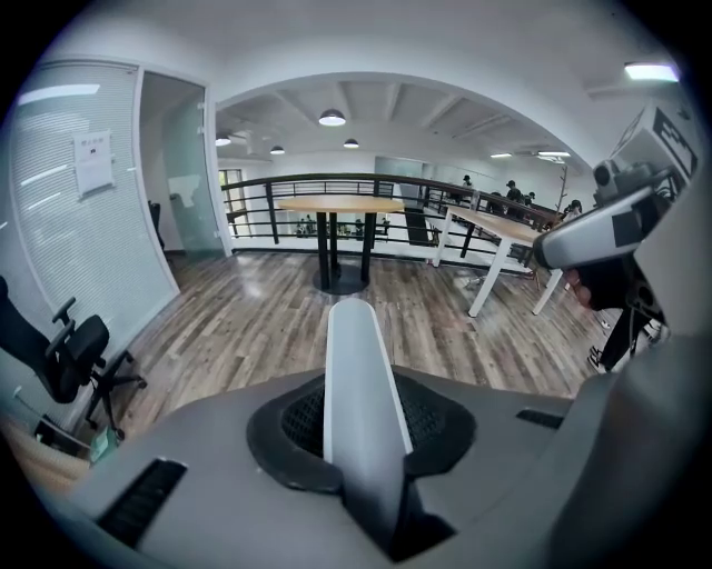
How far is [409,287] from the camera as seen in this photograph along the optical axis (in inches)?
62.96

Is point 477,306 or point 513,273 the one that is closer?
point 477,306

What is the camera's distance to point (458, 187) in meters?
1.66

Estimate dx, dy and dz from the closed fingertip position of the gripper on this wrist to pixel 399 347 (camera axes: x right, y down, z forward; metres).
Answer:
(0.265, 0.351, 0.908)

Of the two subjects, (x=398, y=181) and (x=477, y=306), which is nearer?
(x=477, y=306)

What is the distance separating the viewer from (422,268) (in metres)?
1.96

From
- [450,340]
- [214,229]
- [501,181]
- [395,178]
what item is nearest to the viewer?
[450,340]

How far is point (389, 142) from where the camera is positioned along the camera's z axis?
204.68 inches

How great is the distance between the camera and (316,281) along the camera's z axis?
5.205 ft

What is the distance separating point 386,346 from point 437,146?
758.8 cm

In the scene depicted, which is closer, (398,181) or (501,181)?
(398,181)

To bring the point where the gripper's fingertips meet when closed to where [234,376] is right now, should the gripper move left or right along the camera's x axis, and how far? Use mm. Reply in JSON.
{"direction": "left", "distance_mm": 712}

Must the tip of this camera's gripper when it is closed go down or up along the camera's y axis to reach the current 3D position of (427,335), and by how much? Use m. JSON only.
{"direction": "down", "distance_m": 0.306}

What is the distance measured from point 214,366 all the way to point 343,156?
7.52 meters

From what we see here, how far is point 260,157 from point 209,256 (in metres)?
5.95

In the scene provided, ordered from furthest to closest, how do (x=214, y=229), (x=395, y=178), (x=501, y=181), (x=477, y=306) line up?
(x=501, y=181), (x=214, y=229), (x=395, y=178), (x=477, y=306)

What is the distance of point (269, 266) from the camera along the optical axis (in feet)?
6.08

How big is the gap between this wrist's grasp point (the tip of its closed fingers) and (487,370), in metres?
1.21

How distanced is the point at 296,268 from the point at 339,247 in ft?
2.19

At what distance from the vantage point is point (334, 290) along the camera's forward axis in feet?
4.83

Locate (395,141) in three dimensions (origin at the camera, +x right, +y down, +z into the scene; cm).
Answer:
(144.4, -539.4, 514.0)

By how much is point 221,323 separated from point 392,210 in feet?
4.86

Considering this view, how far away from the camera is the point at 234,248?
214.3 centimetres

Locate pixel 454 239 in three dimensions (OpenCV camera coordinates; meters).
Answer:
(1.439, -0.664, 2.244)

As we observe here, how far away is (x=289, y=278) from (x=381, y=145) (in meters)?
6.61

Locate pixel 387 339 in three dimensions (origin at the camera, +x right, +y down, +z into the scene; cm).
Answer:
(20.1, 36.7, 106.9)

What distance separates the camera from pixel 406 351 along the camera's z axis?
992 mm
